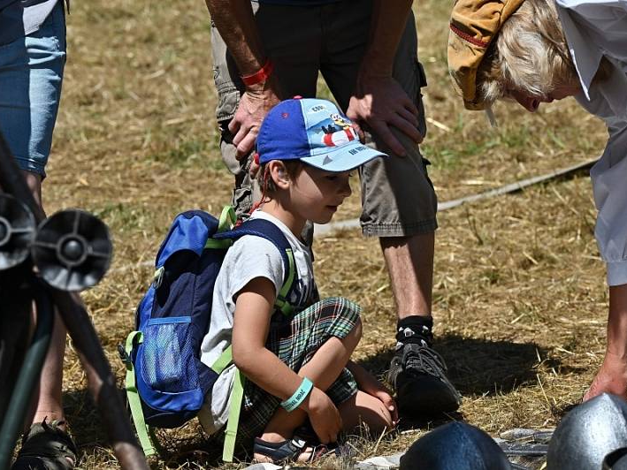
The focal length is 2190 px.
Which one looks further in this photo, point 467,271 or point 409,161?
point 467,271

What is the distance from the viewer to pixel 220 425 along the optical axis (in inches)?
263

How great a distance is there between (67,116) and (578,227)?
6175mm

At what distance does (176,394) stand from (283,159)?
0.81 meters

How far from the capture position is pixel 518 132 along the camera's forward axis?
14770mm

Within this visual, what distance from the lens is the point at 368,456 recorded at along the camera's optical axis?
667 centimetres

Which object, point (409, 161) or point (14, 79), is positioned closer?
point (14, 79)

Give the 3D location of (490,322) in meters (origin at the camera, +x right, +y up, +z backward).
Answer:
(0.77, -0.38, -9.56)

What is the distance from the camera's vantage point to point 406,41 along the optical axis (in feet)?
26.7

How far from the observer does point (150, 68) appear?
62.2ft

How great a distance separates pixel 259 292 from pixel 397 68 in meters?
1.87

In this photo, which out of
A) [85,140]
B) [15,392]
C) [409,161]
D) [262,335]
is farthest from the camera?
[85,140]

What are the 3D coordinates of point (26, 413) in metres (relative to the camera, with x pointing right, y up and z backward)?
(-0.55, -0.35, -4.23)

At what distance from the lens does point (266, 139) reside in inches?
269

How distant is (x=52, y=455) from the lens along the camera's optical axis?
6533 mm

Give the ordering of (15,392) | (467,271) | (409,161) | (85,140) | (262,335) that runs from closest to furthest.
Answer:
1. (15,392)
2. (262,335)
3. (409,161)
4. (467,271)
5. (85,140)

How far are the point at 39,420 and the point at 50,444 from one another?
0.23 meters

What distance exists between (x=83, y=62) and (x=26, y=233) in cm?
1526

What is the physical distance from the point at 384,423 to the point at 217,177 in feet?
23.9

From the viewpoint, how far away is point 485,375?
8.31m

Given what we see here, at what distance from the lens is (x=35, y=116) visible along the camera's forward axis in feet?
22.1

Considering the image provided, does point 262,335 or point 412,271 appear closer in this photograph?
point 262,335

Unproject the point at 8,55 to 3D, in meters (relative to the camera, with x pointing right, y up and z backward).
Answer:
(-0.93, 0.55, -6.65)
